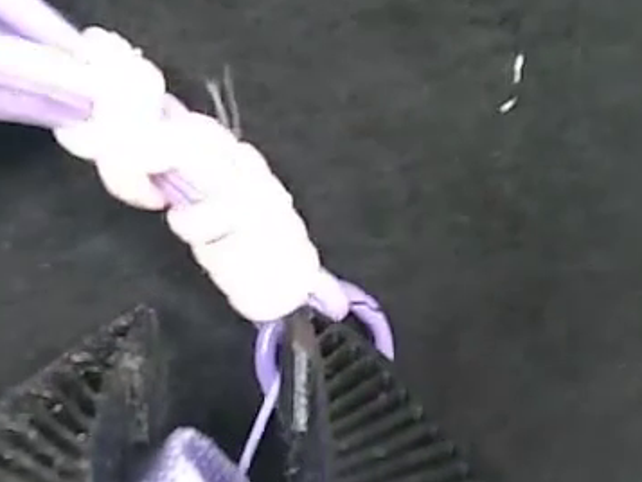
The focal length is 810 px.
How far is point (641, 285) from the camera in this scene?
13.9 centimetres

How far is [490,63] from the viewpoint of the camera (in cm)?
12.2

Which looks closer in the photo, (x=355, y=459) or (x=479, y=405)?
(x=355, y=459)

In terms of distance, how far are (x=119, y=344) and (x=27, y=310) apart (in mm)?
16

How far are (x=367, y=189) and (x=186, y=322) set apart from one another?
3.5 cm

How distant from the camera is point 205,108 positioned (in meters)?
0.12

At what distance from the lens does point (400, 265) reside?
13.0 centimetres

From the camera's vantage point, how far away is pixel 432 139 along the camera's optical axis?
124 millimetres

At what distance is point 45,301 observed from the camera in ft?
0.39

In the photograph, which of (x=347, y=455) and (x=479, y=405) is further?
(x=479, y=405)

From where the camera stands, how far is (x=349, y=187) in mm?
125

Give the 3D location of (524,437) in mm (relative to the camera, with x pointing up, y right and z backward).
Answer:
(-33, 34, -144)

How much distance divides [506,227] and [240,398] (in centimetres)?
5.0

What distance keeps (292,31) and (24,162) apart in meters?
0.04

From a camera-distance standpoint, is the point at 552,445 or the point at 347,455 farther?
the point at 552,445

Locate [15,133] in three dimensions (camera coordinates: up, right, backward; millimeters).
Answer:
(15, -43, -111)

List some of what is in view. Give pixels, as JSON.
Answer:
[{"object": "knotted cord", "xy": [187, 184]}]

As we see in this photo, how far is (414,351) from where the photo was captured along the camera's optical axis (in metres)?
0.14
